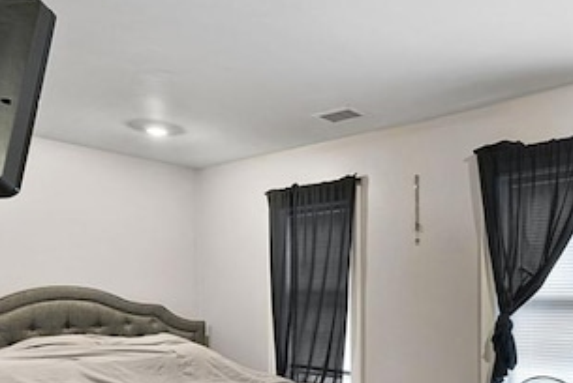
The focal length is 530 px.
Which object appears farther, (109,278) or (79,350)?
(109,278)

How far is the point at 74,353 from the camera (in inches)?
139

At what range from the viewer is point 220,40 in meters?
2.56

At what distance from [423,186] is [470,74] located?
34.6 inches

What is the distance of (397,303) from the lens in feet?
11.1

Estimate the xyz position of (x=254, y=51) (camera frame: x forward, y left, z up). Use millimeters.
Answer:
(2645, 118, 634)

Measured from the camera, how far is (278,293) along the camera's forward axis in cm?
405

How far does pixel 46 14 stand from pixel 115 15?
1.48 meters

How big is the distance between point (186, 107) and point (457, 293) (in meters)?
1.99

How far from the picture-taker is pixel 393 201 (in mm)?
3507

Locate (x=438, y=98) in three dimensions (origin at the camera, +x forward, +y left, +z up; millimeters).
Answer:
(3043, -895, 538)

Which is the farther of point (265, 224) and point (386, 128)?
point (265, 224)

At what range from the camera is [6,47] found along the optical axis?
0.98 m

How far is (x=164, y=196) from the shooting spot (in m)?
4.82

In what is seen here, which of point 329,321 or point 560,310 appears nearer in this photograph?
point 560,310

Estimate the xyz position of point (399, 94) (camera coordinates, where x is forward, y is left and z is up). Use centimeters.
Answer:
(303, -66, 54)

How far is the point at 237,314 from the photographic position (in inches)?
178

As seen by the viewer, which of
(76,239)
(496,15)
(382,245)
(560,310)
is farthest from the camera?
(76,239)

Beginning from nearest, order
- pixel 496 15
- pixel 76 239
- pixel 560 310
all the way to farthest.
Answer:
pixel 496 15 → pixel 560 310 → pixel 76 239

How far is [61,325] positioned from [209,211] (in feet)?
4.86

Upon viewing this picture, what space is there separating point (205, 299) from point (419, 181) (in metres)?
2.38

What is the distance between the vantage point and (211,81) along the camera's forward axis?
9.99 ft

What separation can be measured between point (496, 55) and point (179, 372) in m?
2.77
